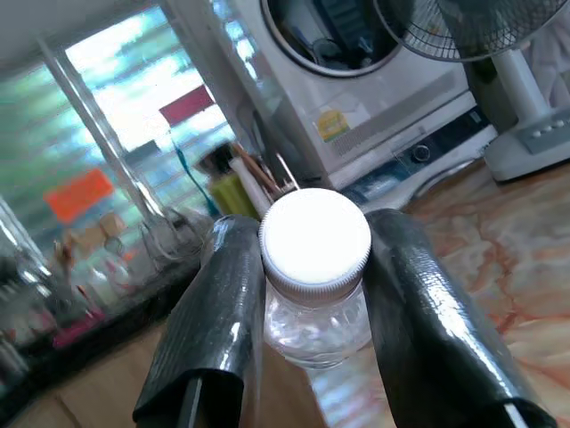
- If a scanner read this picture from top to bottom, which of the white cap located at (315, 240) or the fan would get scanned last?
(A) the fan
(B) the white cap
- (B)
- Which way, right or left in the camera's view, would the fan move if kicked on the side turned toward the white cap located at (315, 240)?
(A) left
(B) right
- (B)
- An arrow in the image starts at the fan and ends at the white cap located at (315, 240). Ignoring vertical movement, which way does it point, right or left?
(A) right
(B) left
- (B)
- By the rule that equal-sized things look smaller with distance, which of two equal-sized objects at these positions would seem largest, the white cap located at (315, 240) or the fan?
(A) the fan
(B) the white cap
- (B)
